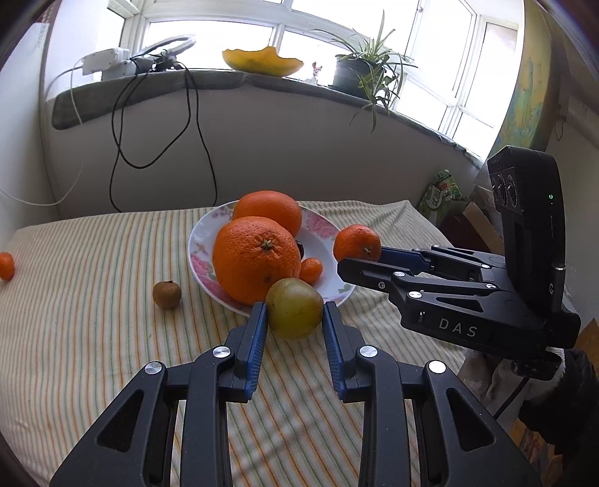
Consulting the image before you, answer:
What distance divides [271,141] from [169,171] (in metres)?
0.227

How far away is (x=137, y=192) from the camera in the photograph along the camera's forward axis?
404 millimetres

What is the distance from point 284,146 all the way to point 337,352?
1.590 ft

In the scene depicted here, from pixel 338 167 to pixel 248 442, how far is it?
59.0 centimetres

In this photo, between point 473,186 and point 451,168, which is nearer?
point 451,168

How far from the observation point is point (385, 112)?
49.3 cm

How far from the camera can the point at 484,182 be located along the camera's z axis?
0.795 meters

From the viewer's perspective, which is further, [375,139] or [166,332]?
[375,139]

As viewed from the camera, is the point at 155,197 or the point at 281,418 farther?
the point at 155,197

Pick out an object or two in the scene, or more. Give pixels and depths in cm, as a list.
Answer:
- smooth green fruit (294,308): 10.7 cm

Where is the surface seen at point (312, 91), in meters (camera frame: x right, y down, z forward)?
(0.037, -0.337, 0.407)

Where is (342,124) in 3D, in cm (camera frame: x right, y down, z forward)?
(11.3, -29.8, 48.6)

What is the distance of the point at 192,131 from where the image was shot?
1.234ft

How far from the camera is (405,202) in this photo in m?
0.458

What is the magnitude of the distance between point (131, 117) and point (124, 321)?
1.223 feet

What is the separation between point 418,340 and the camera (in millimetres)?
211

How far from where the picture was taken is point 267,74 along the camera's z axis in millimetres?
370

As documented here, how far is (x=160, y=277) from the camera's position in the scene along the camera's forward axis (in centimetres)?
20.5
